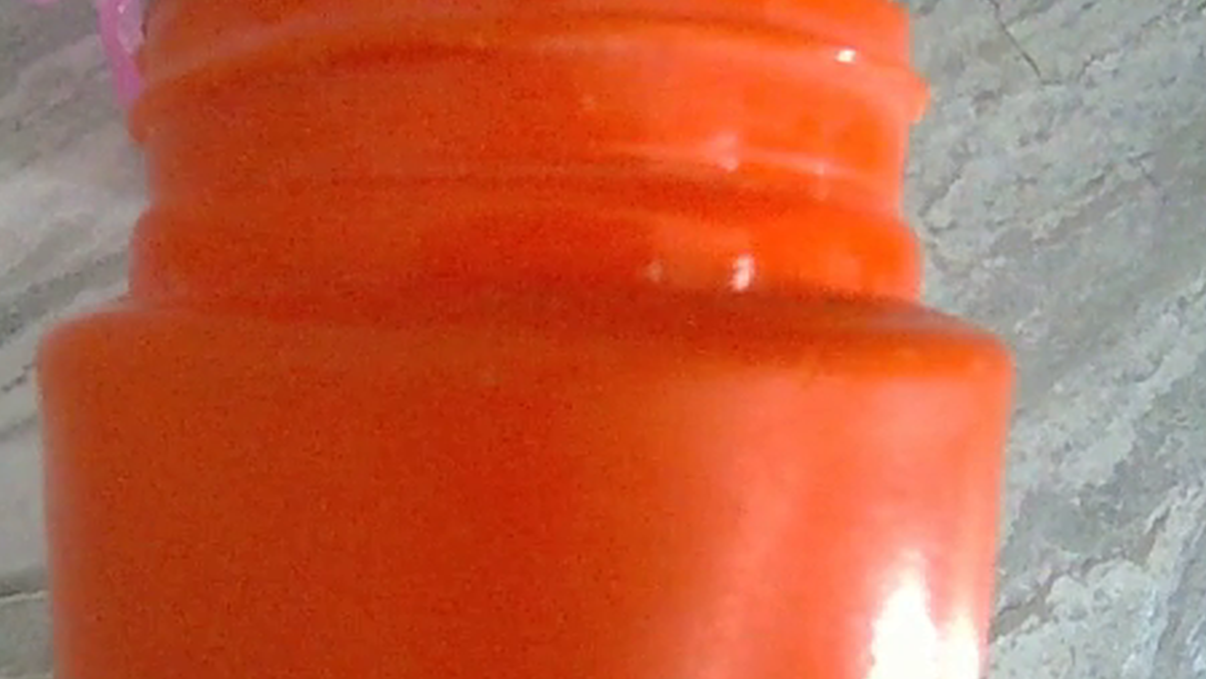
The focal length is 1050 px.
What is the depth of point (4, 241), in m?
0.106
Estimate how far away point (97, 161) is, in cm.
10.8
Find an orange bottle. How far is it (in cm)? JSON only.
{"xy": [525, 455], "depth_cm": 4.9}
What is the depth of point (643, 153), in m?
0.053
